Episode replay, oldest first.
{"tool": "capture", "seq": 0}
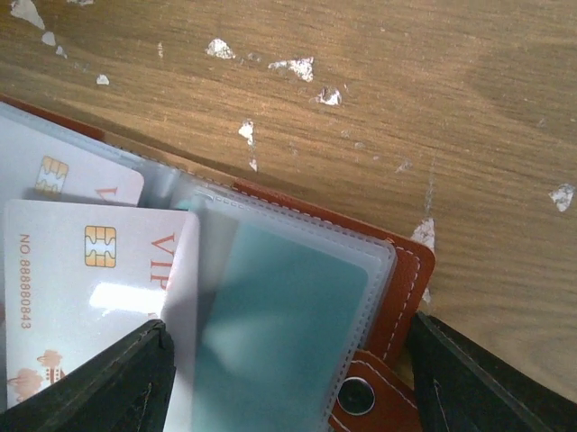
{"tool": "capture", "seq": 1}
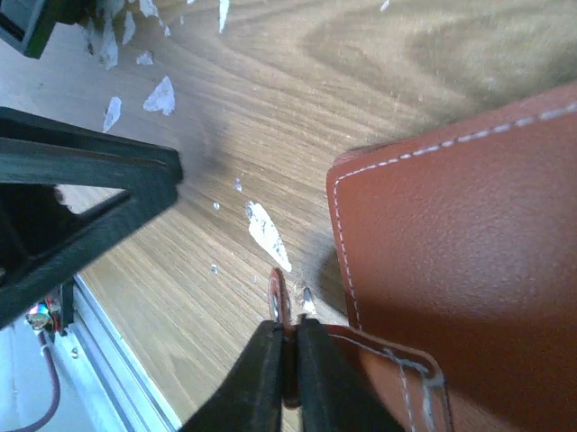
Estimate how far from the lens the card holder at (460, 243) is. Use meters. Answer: around 0.068 m
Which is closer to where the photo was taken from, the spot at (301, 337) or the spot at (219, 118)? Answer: the spot at (301, 337)
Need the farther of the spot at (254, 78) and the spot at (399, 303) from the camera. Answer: the spot at (254, 78)
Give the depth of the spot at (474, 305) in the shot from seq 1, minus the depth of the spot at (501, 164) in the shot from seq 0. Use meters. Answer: -0.025 m
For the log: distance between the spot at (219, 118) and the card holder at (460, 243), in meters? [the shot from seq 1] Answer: around 0.107 m
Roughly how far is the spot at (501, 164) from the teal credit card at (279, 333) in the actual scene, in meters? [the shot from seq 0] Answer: around 0.073 m
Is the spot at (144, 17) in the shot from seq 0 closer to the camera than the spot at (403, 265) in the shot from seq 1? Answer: no
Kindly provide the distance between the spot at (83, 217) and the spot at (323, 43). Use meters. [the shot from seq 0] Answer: around 0.081 m
